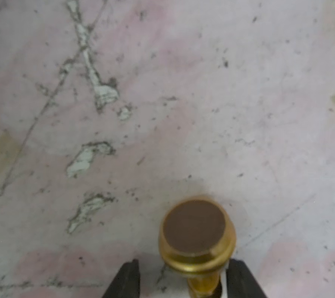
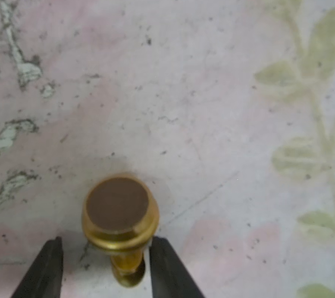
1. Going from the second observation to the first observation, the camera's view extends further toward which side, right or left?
Left
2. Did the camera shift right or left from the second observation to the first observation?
Left
